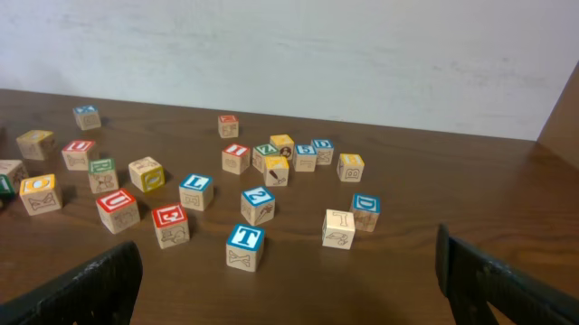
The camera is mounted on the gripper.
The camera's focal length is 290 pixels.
1. What is the remaining forward travel for the fingers to reach the red-lettered block located at <169, 216>?
6.9 inches.
2. Distance the end effector must still advance to draw even with the cube located at <244, 247>?
5.6 inches.
3. Does reaching the red-lettered block located at <169, 216> mean moving the hand left or right?
Left.
4. Find the left/right offset of the cube located at <244, 247> relative to the tips of the gripper.
1.6 inches left.
